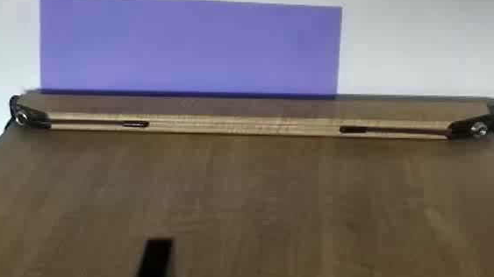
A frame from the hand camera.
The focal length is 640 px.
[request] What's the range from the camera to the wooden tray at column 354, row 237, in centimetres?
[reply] About 39.6cm.
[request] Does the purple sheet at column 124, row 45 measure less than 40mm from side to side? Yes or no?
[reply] No.
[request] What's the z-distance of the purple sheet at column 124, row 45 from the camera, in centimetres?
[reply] About 55.4cm.
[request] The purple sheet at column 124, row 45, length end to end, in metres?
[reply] About 0.257m.
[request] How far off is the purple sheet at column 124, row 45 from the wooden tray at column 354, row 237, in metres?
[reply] About 0.278m.
